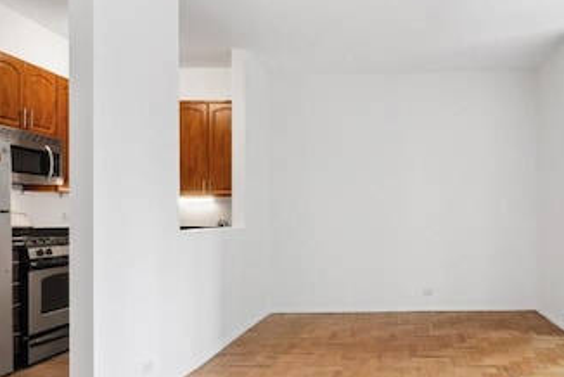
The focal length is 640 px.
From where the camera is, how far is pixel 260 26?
6.07 m

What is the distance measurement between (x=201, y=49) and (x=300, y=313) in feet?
10.7

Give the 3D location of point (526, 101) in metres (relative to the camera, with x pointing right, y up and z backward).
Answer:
(3.00, 1.08, -7.57)

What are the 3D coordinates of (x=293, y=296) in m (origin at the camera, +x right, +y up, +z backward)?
(0.15, -1.35, -8.01)

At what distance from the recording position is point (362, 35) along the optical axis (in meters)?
6.25

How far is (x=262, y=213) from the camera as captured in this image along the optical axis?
764 cm

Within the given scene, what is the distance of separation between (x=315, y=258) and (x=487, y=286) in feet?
7.08

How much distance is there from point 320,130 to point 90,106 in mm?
4663

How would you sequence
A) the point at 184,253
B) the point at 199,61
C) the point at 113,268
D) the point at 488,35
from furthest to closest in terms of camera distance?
1. the point at 199,61
2. the point at 488,35
3. the point at 184,253
4. the point at 113,268

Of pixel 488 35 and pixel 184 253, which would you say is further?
pixel 488 35

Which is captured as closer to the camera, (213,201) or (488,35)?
(488,35)

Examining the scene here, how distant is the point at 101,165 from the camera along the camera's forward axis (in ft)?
12.1

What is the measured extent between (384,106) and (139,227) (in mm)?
4492

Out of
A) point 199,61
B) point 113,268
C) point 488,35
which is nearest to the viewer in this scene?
point 113,268

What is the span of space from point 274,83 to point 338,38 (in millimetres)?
1895

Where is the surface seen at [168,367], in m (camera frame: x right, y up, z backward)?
(-0.78, -1.26, -4.62)

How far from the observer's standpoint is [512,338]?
580cm

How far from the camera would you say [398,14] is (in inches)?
219

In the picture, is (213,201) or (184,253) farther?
(213,201)

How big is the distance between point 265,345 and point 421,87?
3.78 m

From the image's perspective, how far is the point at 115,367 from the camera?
3.80 meters

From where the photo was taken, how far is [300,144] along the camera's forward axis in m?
8.07

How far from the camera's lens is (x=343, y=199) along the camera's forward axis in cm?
797
